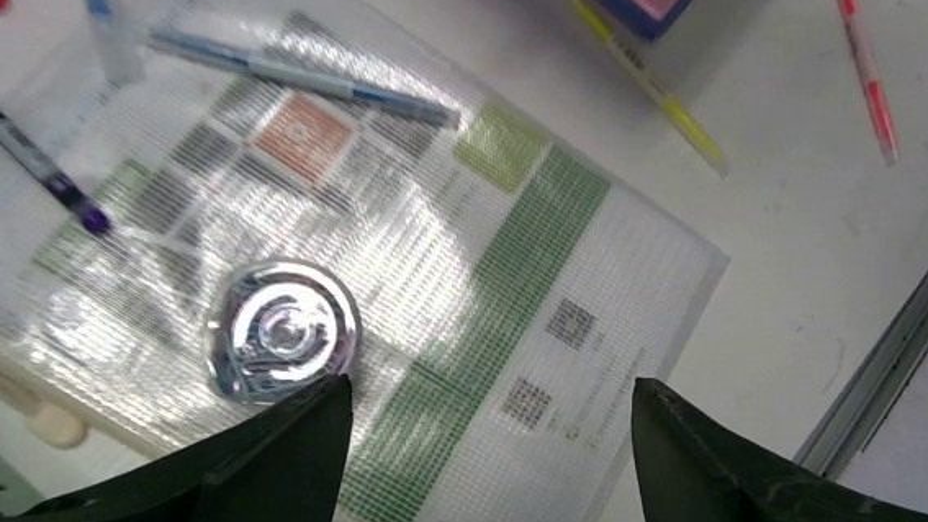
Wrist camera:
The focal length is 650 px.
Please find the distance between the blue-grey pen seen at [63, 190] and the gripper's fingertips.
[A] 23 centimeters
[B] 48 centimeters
A
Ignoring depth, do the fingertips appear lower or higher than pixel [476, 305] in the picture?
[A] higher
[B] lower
B
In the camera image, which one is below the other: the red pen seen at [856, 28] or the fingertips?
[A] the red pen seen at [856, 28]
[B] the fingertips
B
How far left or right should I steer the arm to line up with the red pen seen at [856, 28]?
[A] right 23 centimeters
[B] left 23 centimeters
A
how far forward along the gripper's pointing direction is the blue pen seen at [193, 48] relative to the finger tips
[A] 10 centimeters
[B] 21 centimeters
B
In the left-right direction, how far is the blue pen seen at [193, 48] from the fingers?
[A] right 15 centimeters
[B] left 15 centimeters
B
